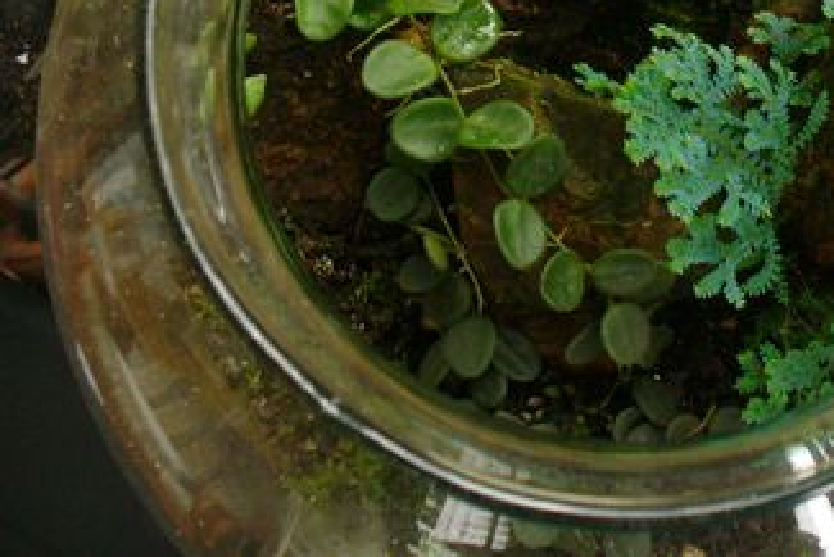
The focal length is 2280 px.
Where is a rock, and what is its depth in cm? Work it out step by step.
Pixel: (568, 209)
Edges: (550, 75), (558, 360)
Size in the image = √((558 − 550)² + (360 − 75)²) = 285 px
Actual size ≈ 5.9 cm
Depth = focal length × actual size / size in the image = 2280 × 5.9 / 285 = 47.2 cm
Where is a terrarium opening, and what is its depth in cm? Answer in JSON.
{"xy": [629, 70], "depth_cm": 48.5}
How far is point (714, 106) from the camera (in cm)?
44.8
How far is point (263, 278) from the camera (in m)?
0.402
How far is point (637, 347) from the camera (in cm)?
45.7
